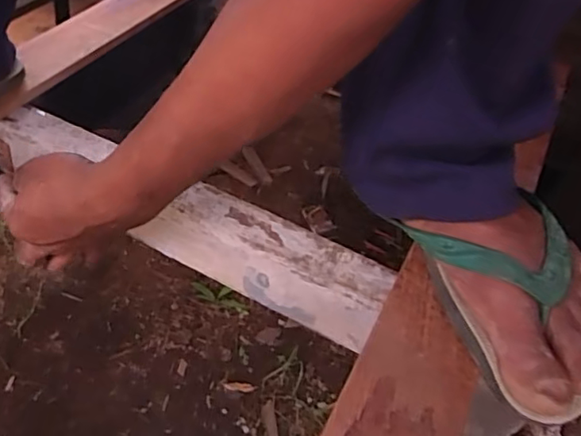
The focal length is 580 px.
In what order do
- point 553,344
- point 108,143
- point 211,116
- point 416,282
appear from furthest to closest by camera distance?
point 108,143
point 416,282
point 553,344
point 211,116

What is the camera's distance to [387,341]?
0.37 metres

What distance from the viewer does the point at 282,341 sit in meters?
1.21

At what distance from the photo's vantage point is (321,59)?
0.29 metres

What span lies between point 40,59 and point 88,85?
10.8cm

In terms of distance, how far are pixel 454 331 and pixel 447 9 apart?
0.615 feet

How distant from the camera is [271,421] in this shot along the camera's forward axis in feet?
3.56

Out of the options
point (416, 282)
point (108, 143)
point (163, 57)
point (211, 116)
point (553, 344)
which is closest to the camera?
point (211, 116)

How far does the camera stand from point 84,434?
984 mm

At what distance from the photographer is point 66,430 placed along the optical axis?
978 millimetres

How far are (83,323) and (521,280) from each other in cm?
96.1

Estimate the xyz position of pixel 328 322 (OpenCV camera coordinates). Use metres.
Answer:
(0.024, 0.074, 0.430)

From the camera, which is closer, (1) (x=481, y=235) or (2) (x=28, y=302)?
(1) (x=481, y=235)

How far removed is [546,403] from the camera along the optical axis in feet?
1.13

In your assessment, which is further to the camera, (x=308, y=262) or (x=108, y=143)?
(x=108, y=143)

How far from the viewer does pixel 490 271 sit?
368 millimetres

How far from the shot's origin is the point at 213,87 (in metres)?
0.31

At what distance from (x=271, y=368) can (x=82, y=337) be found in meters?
0.38

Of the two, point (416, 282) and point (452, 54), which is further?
point (416, 282)

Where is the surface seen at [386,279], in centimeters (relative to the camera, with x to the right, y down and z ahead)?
(6.1, 4.2, 41.8)

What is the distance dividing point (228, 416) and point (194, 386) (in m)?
0.09

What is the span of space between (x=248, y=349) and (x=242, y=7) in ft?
3.11

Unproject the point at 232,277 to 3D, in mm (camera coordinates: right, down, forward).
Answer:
(-47, 46, 448)
